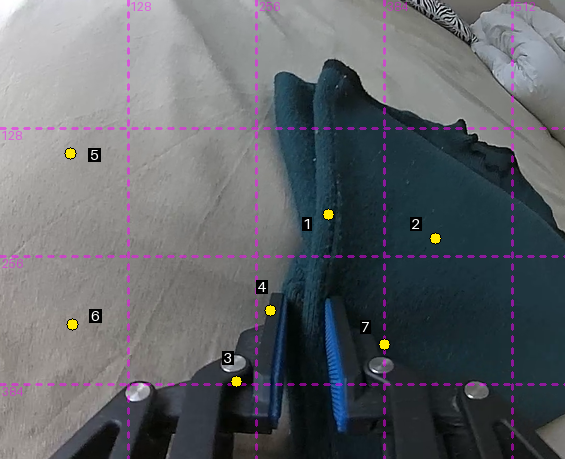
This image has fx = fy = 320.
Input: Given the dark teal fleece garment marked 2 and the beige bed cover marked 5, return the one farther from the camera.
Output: dark teal fleece garment
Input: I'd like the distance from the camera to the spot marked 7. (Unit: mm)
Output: 133
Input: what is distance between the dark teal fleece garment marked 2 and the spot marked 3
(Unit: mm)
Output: 148
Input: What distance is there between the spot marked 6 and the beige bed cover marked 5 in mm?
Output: 82
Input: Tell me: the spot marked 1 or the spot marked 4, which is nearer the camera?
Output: spot marked 4
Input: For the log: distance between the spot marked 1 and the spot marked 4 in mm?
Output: 58
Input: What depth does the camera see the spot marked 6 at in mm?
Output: 95
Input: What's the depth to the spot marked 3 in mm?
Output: 75
